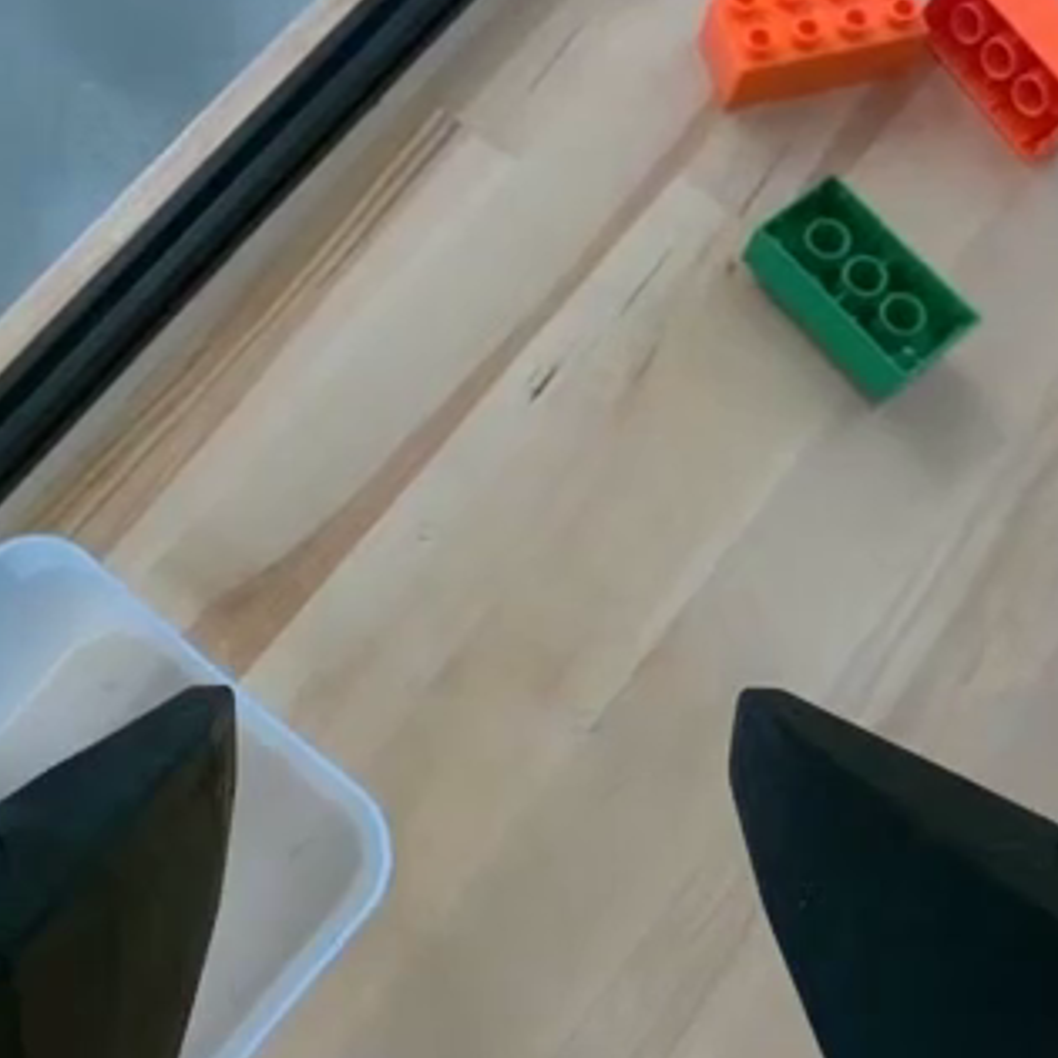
Prompt: Next: overall length of the green block at (848, 280).
Options: 0.064 m | 0.031 m
Response: 0.064 m

Prompt: How far is the green block at (848, 280) located from the red-orange block at (817, 28)?
Options: 0.049 m | 0.091 m
Response: 0.091 m

Prompt: Quick one: depth of the green block at (848, 280)?
Options: 1.127 m | 0.609 m | 0.329 m | 2.087 m
Response: 0.329 m

